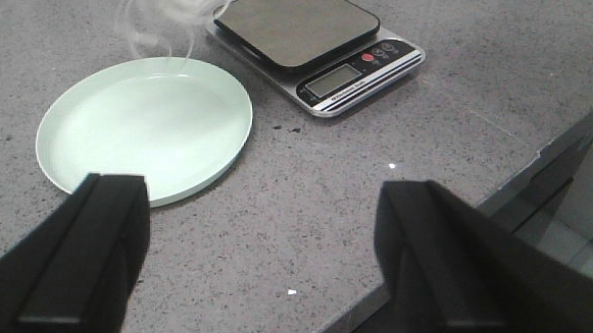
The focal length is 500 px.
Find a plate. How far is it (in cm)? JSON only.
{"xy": [165, 119], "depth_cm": 45.5}
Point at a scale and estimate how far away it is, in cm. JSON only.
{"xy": [324, 50], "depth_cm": 48.2}
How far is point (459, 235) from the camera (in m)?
0.089
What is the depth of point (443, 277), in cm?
8.2
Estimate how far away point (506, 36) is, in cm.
55.4
